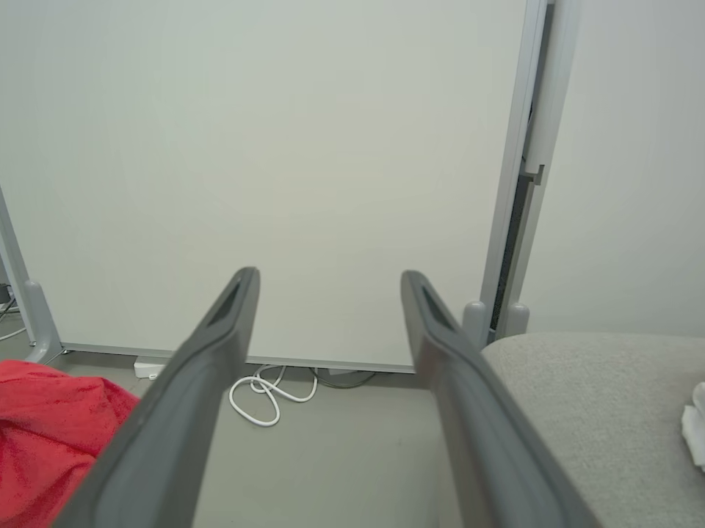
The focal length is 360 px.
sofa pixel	[586, 396]
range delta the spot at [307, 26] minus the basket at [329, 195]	not in this picture
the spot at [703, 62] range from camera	52.3 cm
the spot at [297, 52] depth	55.1 cm
